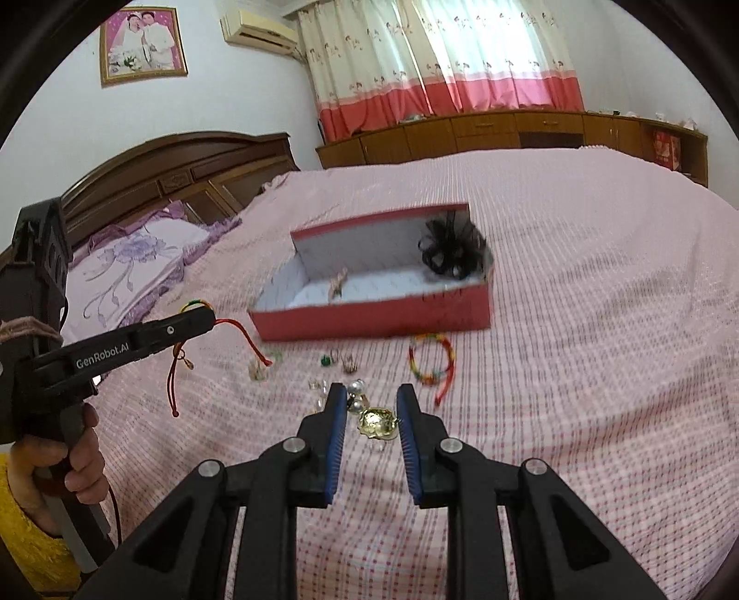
[request] How far back from the lens is the point at 486,145? Use a full sentence.
[reply] The camera sees the point at 486,145 at a depth of 1.747 metres.
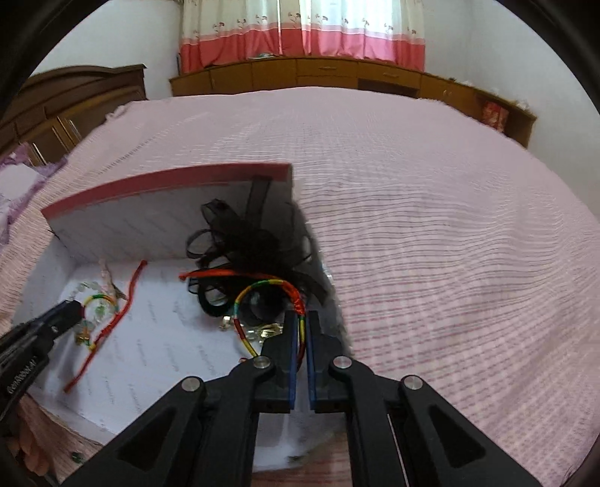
[request] How far back from the lens is the point at 465,338? Use a full sentence.
[reply] The camera sees the point at 465,338 at a depth of 0.111 metres.
